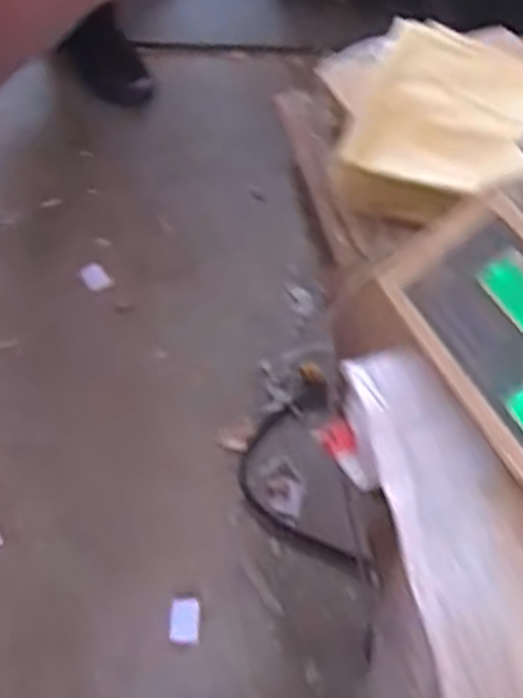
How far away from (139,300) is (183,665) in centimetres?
46.2

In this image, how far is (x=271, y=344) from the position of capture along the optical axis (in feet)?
3.669

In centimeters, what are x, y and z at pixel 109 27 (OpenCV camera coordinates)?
(-28.7, -61.0, 147.1)

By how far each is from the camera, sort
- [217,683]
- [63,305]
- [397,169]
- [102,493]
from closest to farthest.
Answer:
[397,169]
[217,683]
[102,493]
[63,305]

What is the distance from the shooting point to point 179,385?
1.080m

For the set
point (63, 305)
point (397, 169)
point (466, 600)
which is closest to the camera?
point (466, 600)

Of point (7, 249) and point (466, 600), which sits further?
point (7, 249)

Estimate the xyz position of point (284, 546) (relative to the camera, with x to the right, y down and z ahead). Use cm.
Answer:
(2.2, 21.5, 99.1)

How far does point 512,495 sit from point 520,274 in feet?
0.402

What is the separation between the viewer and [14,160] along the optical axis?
1275mm

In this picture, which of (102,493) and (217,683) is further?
(102,493)

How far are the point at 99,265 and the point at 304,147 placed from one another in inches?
19.82

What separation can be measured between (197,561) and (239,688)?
12.9 cm

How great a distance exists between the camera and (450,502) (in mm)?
479

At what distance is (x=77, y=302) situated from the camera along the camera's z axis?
114.4 centimetres

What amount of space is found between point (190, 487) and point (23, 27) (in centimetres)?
58.0

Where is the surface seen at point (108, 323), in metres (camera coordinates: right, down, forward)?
(-0.211, -0.037, 1.128)

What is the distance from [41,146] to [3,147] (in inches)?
3.22

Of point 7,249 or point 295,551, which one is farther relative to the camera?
point 7,249

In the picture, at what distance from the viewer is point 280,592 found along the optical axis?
955 mm

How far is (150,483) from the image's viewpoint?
100.9 centimetres

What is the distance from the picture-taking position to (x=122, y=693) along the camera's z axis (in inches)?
35.54

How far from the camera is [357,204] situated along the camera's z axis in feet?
2.294
